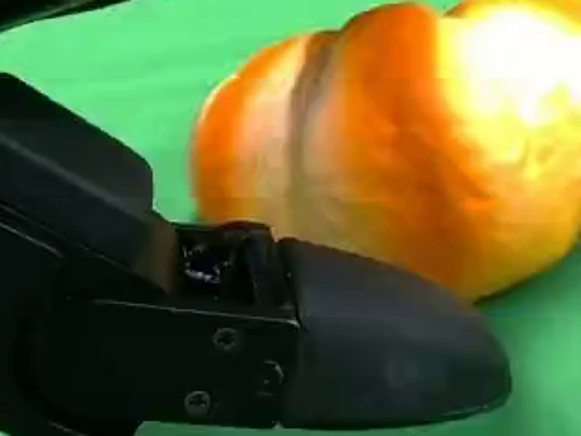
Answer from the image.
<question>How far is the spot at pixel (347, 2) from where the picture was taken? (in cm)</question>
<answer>29.1 centimetres or so.</answer>
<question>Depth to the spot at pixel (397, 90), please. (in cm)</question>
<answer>Close to 13.0 centimetres.</answer>
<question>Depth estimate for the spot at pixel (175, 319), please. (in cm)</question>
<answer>The spot at pixel (175, 319) sits about 8.2 centimetres away.</answer>
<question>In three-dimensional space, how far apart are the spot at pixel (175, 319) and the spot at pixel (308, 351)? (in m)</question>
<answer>About 0.016 metres.</answer>
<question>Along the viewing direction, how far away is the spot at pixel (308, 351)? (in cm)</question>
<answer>8.7 centimetres or so.</answer>
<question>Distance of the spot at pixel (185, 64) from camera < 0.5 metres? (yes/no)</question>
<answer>Yes.</answer>
